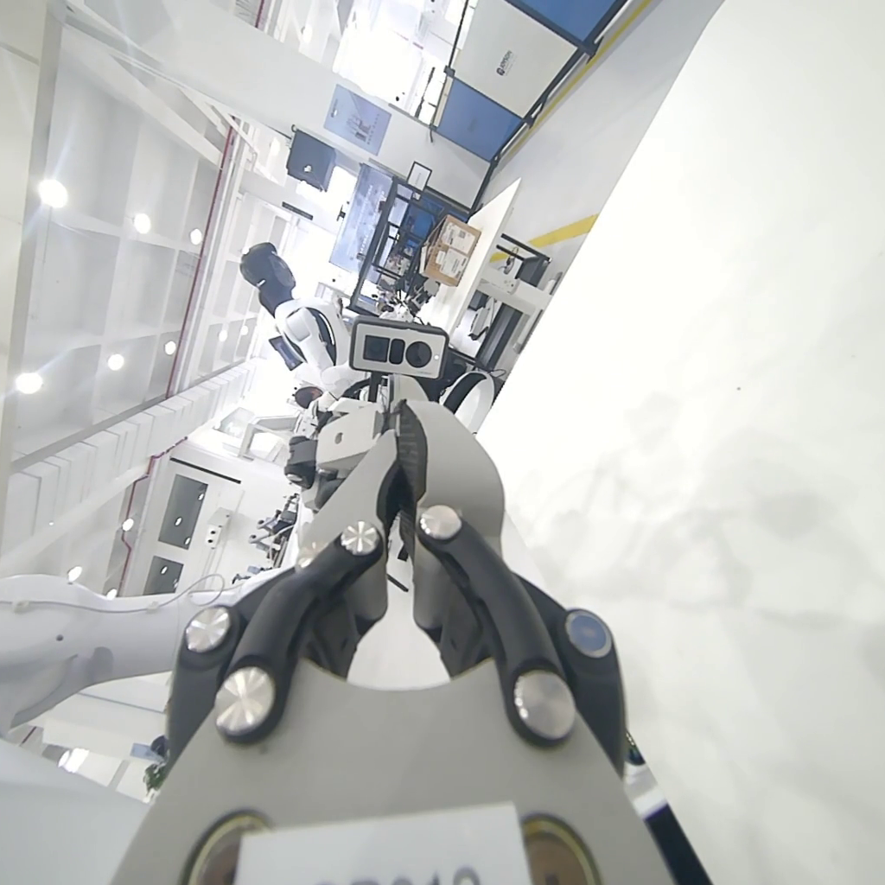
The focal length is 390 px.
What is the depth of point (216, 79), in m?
3.261
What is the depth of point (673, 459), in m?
0.255
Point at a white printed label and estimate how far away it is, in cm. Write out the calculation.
Position in the image: (461, 860)
Edges: (238, 858), (525, 858)
Size in pixels = 525 − 238 = 287 px
Real size ≈ 3.3 cm
Depth = focal length × real size / size in pixels = 390 × 3.3 / 287 = 4.5 cm
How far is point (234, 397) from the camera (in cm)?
548.9
